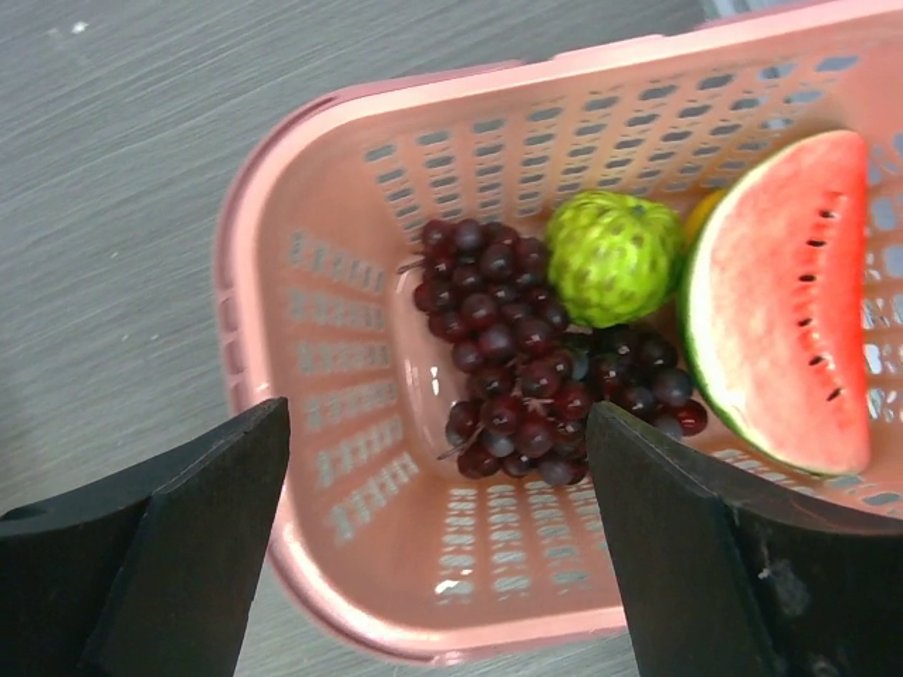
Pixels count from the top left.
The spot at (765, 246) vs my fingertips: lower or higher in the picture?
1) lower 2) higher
2)

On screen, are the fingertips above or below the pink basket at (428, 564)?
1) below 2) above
2)

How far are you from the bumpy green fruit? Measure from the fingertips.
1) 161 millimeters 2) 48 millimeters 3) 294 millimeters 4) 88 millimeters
1)

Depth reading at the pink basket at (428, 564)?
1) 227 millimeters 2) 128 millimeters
1)

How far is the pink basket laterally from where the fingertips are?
Left 4 millimeters.

